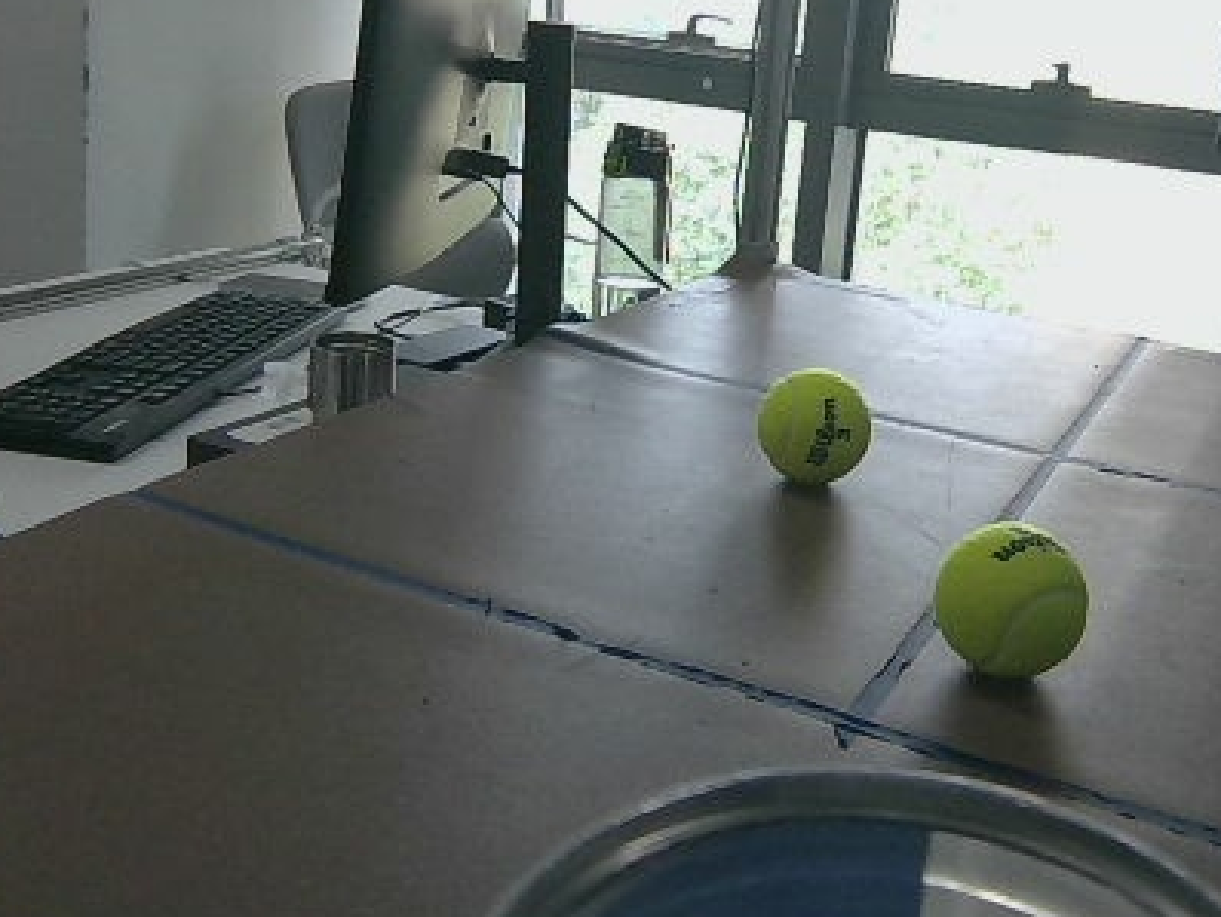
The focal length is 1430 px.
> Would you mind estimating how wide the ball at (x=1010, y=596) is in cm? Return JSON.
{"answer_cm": 6.6}
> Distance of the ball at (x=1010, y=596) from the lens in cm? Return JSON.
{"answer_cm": 60.7}
